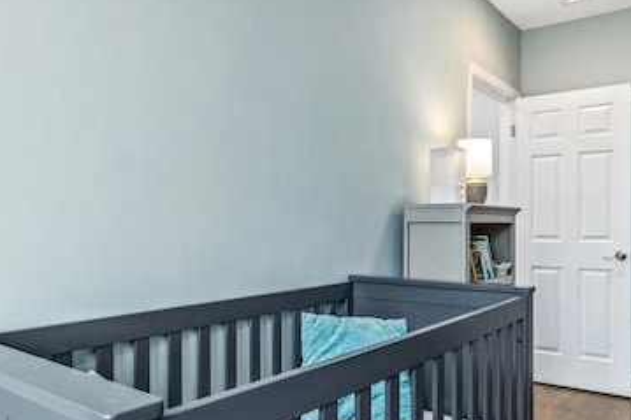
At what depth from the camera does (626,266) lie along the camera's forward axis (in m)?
3.07

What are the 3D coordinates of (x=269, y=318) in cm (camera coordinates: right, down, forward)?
(-15, 38, 188)

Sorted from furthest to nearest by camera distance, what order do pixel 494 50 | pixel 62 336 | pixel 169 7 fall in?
pixel 494 50
pixel 169 7
pixel 62 336

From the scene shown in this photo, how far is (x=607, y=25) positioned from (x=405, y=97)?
1.83m

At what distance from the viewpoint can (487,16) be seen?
10.9 feet

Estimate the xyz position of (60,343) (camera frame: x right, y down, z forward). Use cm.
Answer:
(-59, 32, 134)

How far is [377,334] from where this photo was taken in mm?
1814

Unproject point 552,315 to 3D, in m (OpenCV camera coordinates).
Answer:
(1.59, 0.70, 3.36)

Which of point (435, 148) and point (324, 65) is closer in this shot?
point (324, 65)

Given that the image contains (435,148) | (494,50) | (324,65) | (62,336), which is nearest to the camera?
(62,336)

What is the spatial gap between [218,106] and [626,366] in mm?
2879

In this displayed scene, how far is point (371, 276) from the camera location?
84.9 inches

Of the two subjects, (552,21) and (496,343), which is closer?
(496,343)

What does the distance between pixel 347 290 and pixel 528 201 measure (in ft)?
6.29

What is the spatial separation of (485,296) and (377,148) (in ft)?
2.97

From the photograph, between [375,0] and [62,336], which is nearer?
[62,336]

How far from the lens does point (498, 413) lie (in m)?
1.47

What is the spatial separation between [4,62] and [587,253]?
10.4 feet

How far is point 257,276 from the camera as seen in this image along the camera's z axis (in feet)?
6.05

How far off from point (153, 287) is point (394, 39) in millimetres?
1609

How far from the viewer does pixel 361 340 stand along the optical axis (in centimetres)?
181

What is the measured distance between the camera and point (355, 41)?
2.28 metres

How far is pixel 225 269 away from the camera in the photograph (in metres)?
1.75
